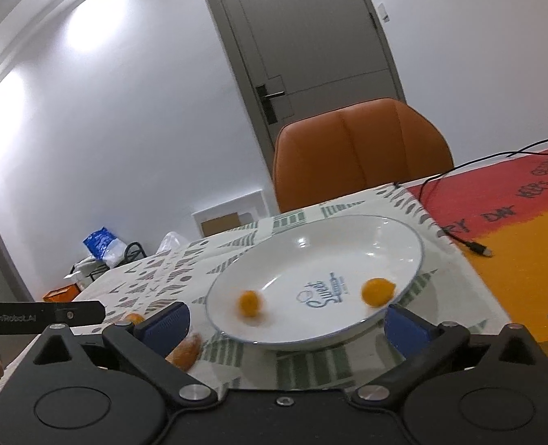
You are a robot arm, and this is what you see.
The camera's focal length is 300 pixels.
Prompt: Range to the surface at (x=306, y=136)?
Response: It's 0.775 m away.

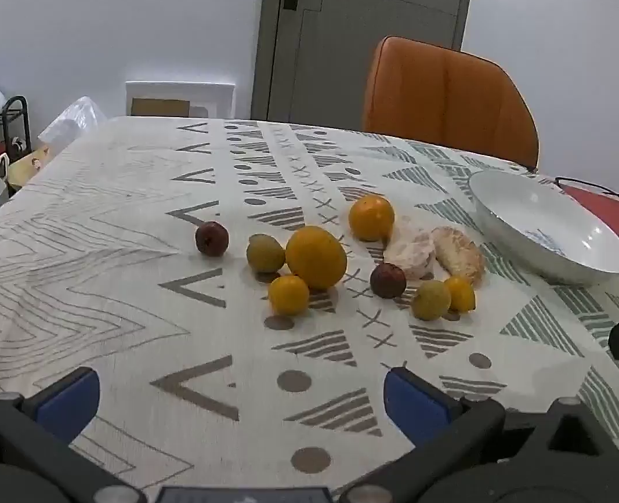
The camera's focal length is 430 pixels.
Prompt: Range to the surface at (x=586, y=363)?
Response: It's 0.275 m away.

